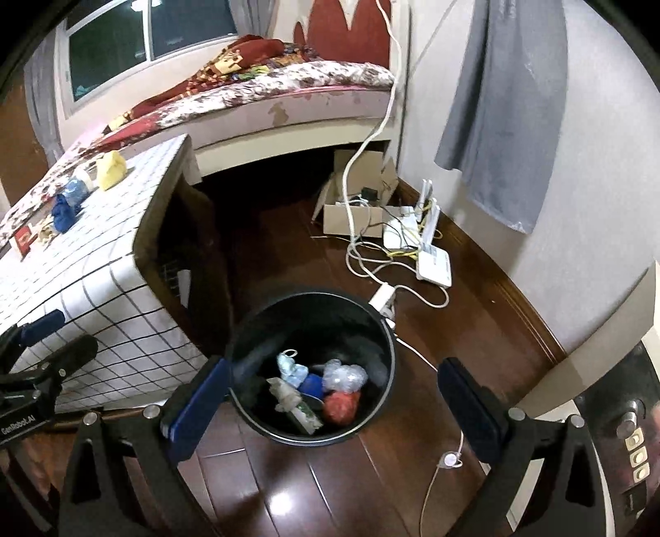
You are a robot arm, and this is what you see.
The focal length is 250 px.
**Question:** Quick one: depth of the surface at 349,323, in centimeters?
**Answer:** 42.8 centimeters.

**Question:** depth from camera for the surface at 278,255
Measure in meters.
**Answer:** 0.809 meters.

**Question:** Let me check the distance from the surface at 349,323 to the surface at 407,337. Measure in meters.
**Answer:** 0.243 meters.

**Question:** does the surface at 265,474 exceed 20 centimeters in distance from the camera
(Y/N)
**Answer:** Y.

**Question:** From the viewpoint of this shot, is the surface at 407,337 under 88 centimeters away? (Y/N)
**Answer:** Y.

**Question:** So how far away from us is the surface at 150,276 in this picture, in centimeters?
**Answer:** 21.0 centimeters.

